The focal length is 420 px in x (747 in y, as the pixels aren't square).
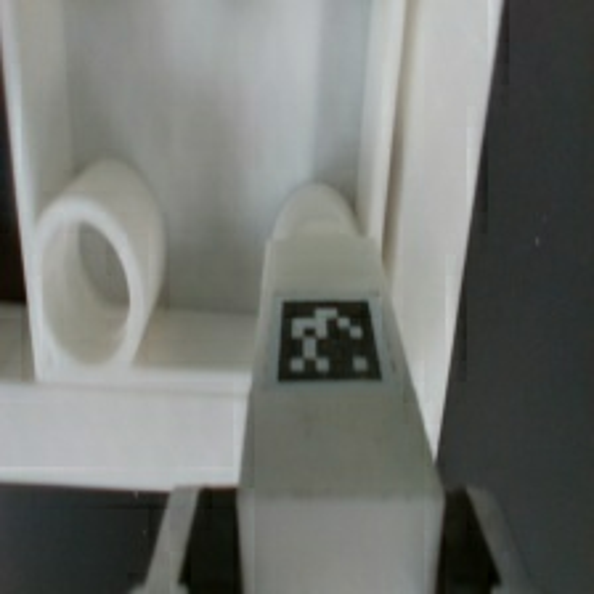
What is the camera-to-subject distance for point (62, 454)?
0.421 ft

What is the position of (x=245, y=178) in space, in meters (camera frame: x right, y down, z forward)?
(-0.019, -0.022, 0.142)

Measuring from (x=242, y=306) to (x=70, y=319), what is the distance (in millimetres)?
55

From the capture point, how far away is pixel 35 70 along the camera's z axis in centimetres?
11.6

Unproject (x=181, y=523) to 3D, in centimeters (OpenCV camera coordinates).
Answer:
(-2.1, 2.3, 7.4)

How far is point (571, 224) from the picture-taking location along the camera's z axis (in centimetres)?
15.2

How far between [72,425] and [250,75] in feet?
0.27

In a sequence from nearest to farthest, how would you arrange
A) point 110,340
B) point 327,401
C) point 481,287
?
point 327,401 < point 110,340 < point 481,287

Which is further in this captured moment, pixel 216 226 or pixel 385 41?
pixel 216 226

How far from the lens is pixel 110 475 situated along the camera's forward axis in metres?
0.13

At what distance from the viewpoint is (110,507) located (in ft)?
0.56

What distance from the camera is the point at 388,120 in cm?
11.3

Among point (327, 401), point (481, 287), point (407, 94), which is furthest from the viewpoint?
point (481, 287)

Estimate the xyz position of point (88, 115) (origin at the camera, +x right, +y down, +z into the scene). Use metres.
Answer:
(-0.068, -0.032, 0.135)

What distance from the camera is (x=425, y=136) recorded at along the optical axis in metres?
0.11

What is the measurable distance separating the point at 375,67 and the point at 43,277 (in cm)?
10.1

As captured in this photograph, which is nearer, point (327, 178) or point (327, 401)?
point (327, 401)

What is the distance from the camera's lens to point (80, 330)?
132mm

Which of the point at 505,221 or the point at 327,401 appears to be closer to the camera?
the point at 327,401

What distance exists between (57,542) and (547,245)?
0.20 metres

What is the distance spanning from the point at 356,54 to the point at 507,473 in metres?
0.12

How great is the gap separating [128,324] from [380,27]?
0.09m

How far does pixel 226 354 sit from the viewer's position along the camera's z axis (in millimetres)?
137
